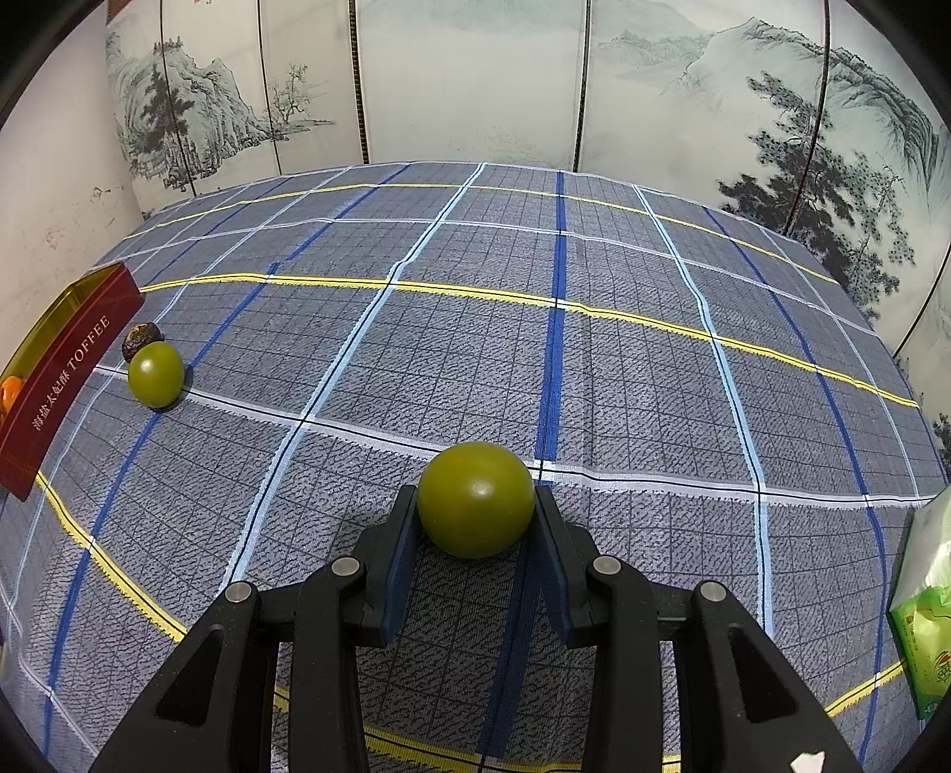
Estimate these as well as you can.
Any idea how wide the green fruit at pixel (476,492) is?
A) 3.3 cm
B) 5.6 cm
A

